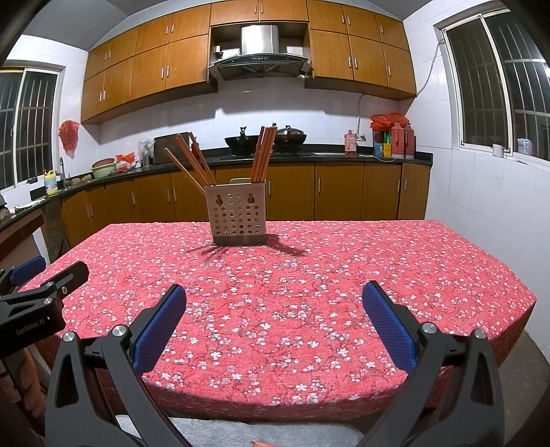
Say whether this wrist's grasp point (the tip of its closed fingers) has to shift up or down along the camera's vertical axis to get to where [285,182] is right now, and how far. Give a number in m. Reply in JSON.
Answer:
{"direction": "up", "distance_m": 0.340}

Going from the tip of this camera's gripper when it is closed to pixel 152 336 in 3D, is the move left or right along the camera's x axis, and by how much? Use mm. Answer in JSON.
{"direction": "left", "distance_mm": 52}

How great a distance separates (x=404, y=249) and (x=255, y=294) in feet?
1.17

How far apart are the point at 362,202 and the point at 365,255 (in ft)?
4.45

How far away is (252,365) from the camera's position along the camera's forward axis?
19.5 cm

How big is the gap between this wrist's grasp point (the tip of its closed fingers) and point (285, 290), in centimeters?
20.8

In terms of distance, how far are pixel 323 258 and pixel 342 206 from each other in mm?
1333

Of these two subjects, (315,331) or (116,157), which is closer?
(315,331)

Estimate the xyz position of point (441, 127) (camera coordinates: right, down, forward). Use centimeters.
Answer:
(146.8, -84.8, 128.8)

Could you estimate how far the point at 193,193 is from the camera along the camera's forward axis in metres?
1.56

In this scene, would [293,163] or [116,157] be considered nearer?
[293,163]

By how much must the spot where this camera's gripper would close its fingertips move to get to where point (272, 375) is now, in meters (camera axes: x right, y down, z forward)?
(-0.003, 0.125, 0.054)

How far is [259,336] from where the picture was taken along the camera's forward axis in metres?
0.24

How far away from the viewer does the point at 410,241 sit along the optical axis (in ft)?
1.53

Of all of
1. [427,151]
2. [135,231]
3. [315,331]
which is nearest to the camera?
[315,331]

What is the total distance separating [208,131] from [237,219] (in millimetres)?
1815

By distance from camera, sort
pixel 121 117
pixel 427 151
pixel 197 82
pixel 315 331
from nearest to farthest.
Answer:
1. pixel 315 331
2. pixel 197 82
3. pixel 427 151
4. pixel 121 117

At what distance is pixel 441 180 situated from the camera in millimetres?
1425

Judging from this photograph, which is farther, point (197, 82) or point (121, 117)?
point (121, 117)

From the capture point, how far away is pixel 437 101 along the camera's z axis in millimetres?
1244

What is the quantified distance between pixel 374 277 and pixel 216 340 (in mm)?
276

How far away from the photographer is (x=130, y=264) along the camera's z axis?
384 mm

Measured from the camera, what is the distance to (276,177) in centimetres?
155.5

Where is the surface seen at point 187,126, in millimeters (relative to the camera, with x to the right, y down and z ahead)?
(-898, -999, 1885)

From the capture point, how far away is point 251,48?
4.582 ft

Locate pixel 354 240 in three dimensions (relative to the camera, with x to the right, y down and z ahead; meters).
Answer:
(0.194, 0.042, 0.488)

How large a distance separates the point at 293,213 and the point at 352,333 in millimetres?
1441
